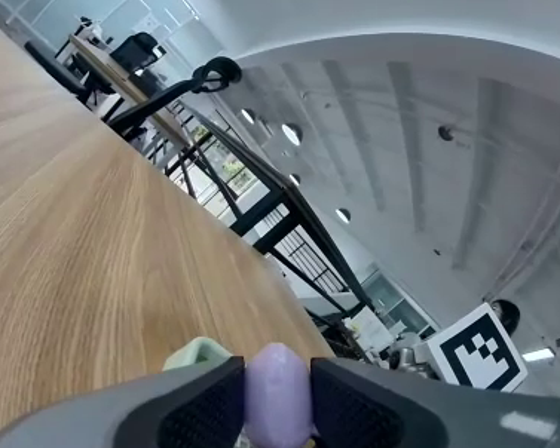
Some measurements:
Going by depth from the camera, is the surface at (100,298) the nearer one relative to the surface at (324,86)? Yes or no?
Yes.
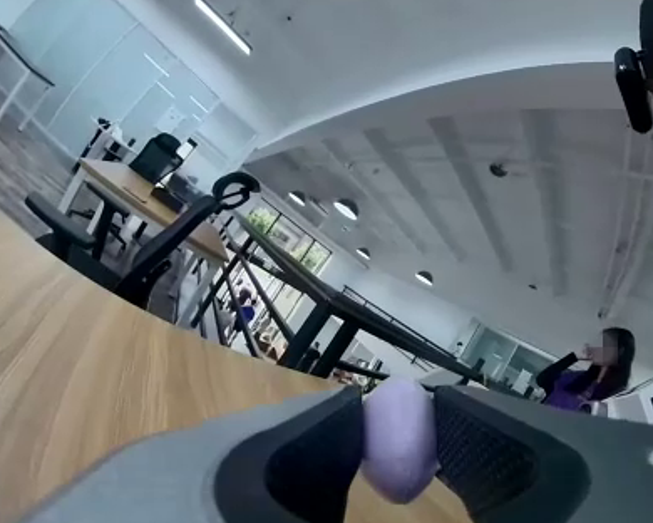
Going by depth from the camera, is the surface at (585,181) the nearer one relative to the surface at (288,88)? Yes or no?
Yes.
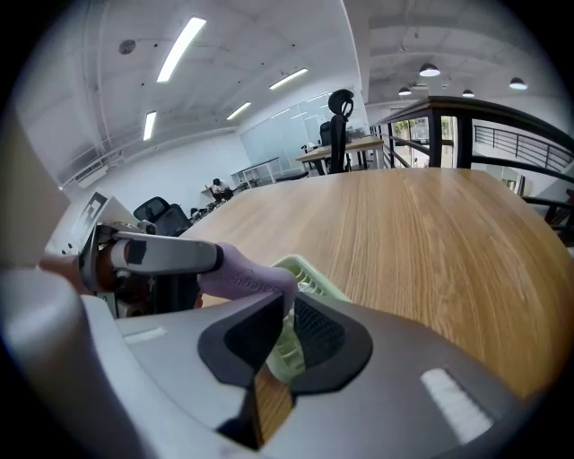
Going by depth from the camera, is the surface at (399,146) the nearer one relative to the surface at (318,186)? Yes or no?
No.
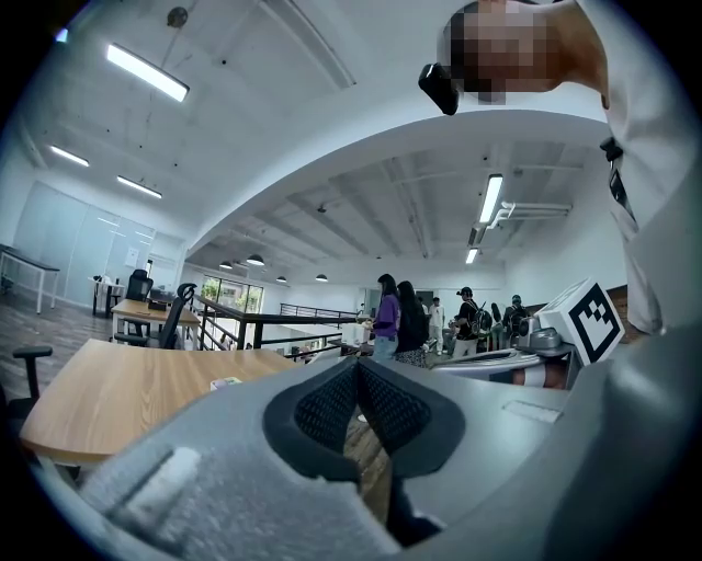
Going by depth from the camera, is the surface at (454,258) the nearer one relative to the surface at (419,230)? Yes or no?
No.
